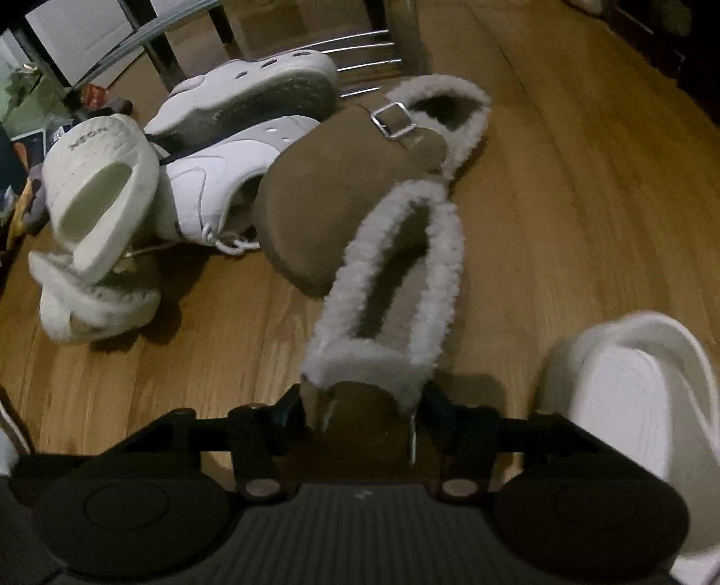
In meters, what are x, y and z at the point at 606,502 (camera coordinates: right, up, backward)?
(0.045, -0.035, -0.043)

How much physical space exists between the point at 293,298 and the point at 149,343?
147 mm

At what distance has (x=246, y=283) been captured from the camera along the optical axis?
0.266m

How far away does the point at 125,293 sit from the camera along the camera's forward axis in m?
0.220

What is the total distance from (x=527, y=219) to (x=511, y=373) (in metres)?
0.127

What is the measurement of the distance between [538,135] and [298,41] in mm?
515

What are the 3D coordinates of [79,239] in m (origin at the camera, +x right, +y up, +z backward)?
(-0.219, 0.058, -0.190)

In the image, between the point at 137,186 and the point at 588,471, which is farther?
the point at 137,186

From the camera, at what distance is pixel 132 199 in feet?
0.670

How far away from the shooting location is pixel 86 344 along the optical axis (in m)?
0.281

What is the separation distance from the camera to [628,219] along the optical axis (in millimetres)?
225

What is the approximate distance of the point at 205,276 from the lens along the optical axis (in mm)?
279

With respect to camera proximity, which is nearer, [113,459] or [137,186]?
[113,459]

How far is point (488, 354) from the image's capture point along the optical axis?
208mm

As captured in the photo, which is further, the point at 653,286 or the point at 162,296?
the point at 162,296

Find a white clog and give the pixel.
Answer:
[630,405]

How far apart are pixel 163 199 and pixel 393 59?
37.2 centimetres

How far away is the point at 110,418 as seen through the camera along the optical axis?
0.788 ft
